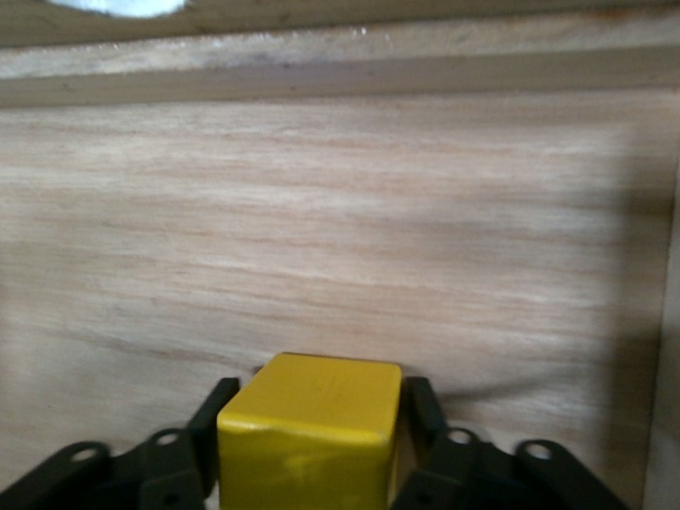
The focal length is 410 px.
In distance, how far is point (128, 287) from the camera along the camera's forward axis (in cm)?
17.3

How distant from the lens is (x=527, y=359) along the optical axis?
0.485ft

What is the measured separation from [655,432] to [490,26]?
14.3 cm

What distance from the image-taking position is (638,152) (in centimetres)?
12.9

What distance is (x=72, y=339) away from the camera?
183 millimetres

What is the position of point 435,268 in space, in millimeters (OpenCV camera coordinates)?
(33, 4, 148)

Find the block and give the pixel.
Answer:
(310, 426)

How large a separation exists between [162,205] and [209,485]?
10.3cm

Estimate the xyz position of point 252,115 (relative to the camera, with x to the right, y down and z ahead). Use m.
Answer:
(-0.033, -0.052, 0.150)

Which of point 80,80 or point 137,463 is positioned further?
point 80,80

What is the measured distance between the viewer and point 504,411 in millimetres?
153

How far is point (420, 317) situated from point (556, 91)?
3.46 inches

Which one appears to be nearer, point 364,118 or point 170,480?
point 170,480

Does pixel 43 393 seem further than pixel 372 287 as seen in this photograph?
Yes

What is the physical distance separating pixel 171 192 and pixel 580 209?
149 mm

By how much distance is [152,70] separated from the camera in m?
0.129

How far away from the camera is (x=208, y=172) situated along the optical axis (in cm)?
15.8

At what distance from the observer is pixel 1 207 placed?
177mm
